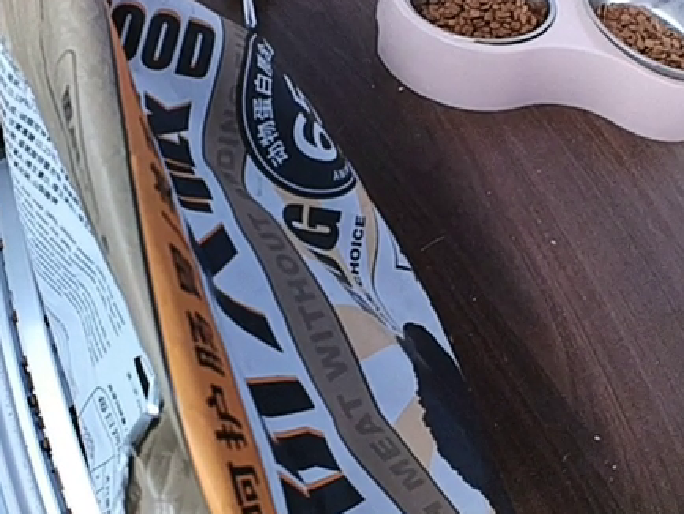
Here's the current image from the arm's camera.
Input: Given 23 cm, is the surface at column 383, row 40 nearer the camera than that? Return a boolean.
Output: False
Input: Tell me whether the surface at column 667, row 152 is closer to the camera than the surface at column 506, row 357. Return a boolean.
Output: False
Input: Determine whether the surface at column 27, row 73 or the surface at column 193, row 372 is closer to the camera.
Output: surface at column 193, row 372
Input: i need the depth for the surface at column 464, row 344
(Unit: cm) Number only.
Output: 31.7
Input: Camera distance of the surface at column 525, row 73, in cm? Number only.
Output: 36.0
